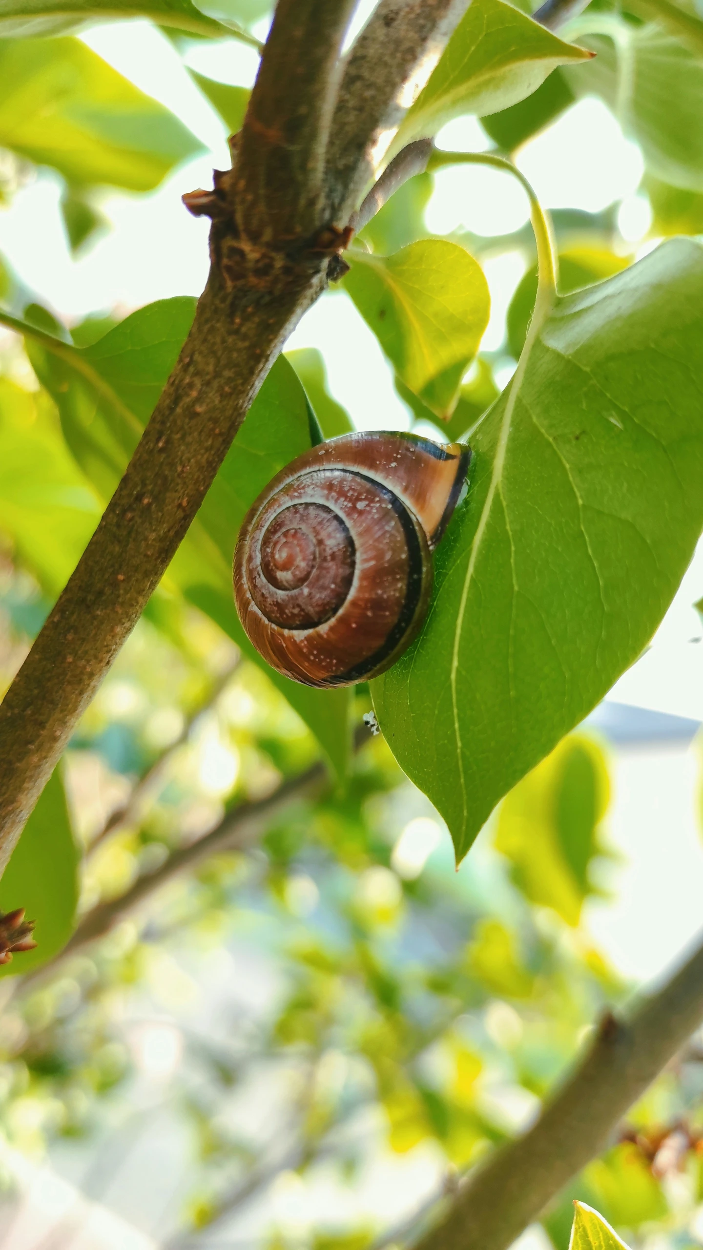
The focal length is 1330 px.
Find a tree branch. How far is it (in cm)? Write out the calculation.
Position in the image: (207, 847)
Opposite edges: (39, 970), (369, 735)
Apparent size = sqrt((369 - 39)^2 + (970 - 735)^2) = 405 px
True size: about 6.0 cm
Distance from the camera = focal length * true size / apparent size = 1330 * 6.0 / 405 = 19.7 cm
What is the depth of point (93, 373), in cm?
11.5
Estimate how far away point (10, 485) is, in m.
0.18
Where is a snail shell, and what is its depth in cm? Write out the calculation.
Position in the image: (344, 555)
Opposite edges: (279, 670), (414, 435)
Apparent size = sqrt((414 - 279)^2 + (670 - 435)^2) = 271 px
True size: about 2.2 cm
Distance from the camera = focal length * true size / apparent size = 1330 * 2.2 / 271 = 10.8 cm
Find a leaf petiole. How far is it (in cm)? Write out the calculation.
Position in the image: (535, 217)
Opposite edges: (469, 153), (555, 294)
Apparent size = sqrt((555 - 469)^2 + (294 - 153)^2) = 165 px
True size: about 1.3 cm
Distance from the camera = focal length * true size / apparent size = 1330 * 1.3 / 165 = 10.5 cm
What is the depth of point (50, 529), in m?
0.17
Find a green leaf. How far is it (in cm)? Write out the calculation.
Position in the image: (249, 465)
Opposite edges: (110, 330), (347, 761)
Apparent size = sqrt((347 - 110)^2 + (761 - 330)^2) = 492 px
True size: about 4.3 cm
Distance from the camera = focal length * true size / apparent size = 1330 * 4.3 / 492 = 11.6 cm
